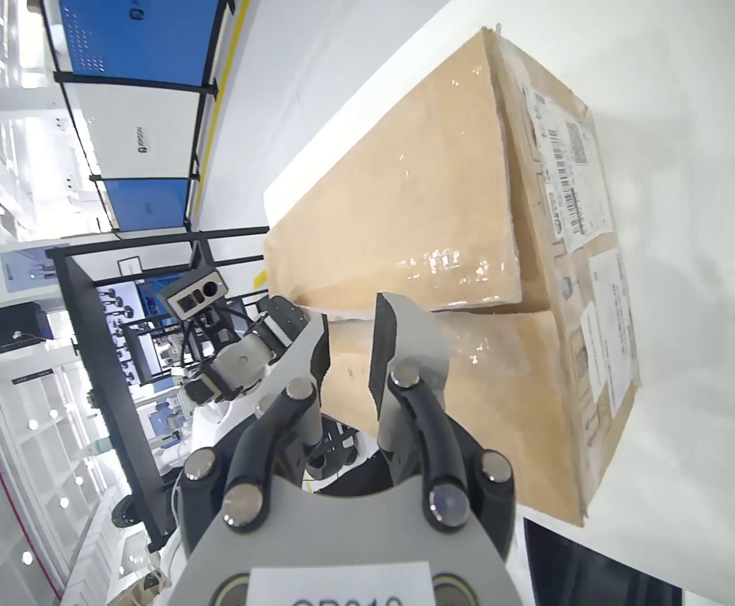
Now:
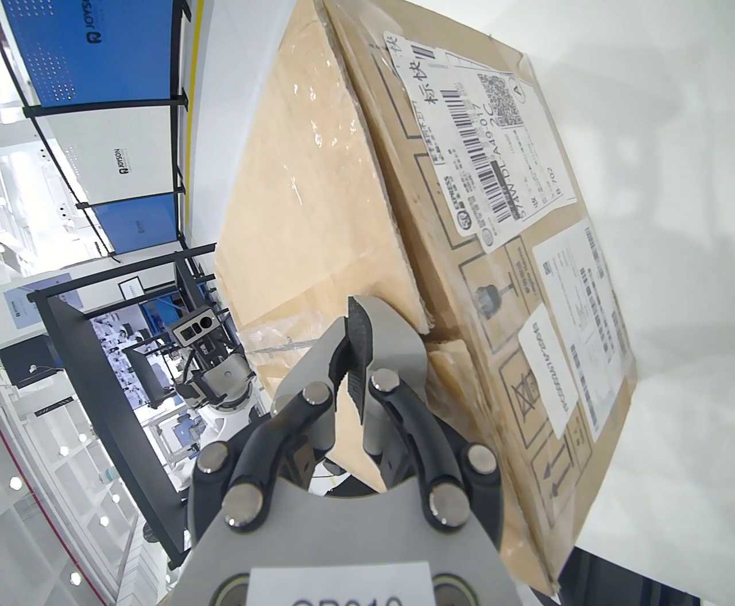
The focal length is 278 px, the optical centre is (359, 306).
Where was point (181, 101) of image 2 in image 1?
[211, 90]
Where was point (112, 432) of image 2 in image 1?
[110, 402]
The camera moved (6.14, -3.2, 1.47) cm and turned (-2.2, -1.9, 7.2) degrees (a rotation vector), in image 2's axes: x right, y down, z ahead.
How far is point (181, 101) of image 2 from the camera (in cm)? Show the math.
In image 1: (211, 90)
Lens distortion: too large to triangulate
Depth ≈ 183.1 cm
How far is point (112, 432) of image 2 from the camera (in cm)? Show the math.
In image 1: (110, 402)
Lens distortion: too large to triangulate
Depth ≈ 65.5 cm
